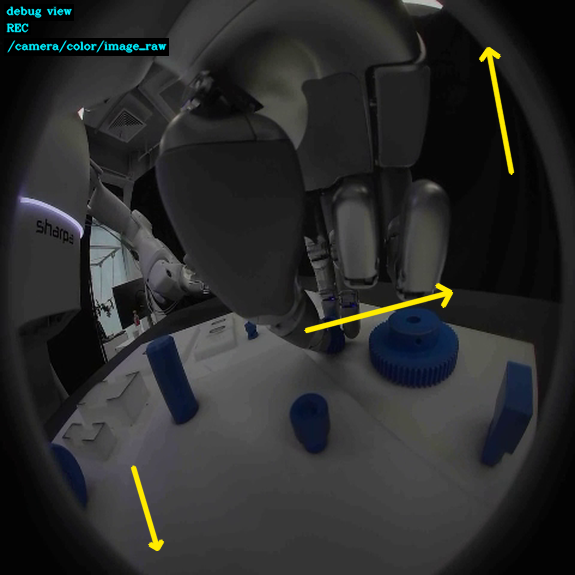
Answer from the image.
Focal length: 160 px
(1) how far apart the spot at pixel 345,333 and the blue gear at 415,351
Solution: 2.6 in
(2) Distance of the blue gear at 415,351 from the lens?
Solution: 3.0 in
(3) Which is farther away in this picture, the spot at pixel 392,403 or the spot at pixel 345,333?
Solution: the spot at pixel 345,333
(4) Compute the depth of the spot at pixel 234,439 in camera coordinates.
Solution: 2.2 in
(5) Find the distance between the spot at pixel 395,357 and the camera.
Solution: 3.2 in
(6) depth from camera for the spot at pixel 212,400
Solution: 3.1 in
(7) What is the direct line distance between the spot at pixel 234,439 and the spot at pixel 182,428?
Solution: 1.3 in
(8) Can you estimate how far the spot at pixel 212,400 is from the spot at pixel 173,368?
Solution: 1.1 in
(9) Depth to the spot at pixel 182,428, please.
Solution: 2.4 in
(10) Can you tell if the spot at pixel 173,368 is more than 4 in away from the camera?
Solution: no
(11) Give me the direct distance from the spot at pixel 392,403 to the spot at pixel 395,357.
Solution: 0.9 in
